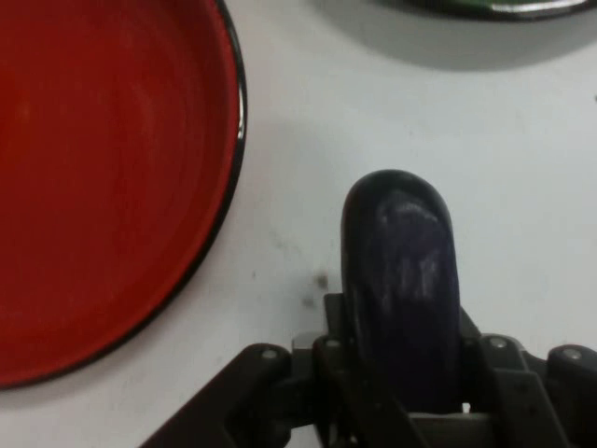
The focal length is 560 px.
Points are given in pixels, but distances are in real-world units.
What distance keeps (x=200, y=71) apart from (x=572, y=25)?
0.579 ft

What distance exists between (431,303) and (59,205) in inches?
7.95

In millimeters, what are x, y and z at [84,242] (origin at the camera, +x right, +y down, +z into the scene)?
(-103, 9, 272)

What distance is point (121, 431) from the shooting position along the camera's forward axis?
0.881 ft

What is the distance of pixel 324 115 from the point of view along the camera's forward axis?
0.276 m

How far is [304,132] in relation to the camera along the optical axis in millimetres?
276

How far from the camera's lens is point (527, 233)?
0.855 ft

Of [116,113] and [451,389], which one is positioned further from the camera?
[116,113]

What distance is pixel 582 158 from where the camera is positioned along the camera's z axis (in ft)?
0.857

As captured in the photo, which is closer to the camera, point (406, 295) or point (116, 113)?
point (406, 295)

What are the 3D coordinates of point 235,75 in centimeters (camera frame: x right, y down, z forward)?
(-2.8, -6.5, 24.9)

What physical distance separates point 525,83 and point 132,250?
0.201 metres

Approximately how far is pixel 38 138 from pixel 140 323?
0.108 m

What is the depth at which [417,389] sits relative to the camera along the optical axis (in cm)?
14.1

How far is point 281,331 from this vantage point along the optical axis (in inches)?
10.49

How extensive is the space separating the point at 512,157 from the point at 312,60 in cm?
10.6

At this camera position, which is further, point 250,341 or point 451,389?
point 250,341

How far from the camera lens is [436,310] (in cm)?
14.4

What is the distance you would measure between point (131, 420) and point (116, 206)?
0.334ft

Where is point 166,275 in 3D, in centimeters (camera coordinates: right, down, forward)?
(-6.0, 2.4, 25.5)

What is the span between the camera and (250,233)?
0.273 meters
